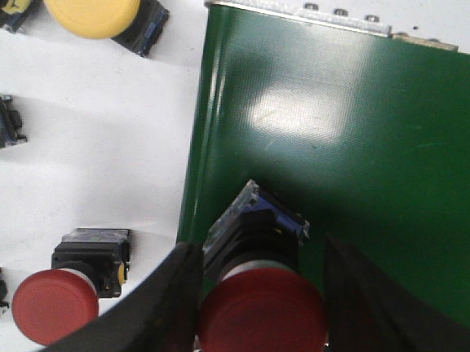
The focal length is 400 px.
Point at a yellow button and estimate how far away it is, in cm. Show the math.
Position in the image: (96, 19)
Edges: (56, 19), (133, 19)
Span in the image = 133 - 56 = 77 px
Physical span ≈ 3.0 cm
Depth = focal length × physical span / span in the image = 400 × 3.0 / 77 = 15.6 cm
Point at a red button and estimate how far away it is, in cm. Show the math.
Position in the image: (262, 333)
Edges: (198, 334), (325, 318)
Span in the image = √((325 - 198)² + (334 - 318)²) = 128 px
Physical span ≈ 3.6 cm
Depth = focal length × physical span / span in the image = 400 × 3.6 / 128 = 11.2 cm
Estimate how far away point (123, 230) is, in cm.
25.4
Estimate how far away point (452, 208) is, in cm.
19.6
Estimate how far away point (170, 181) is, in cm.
25.3
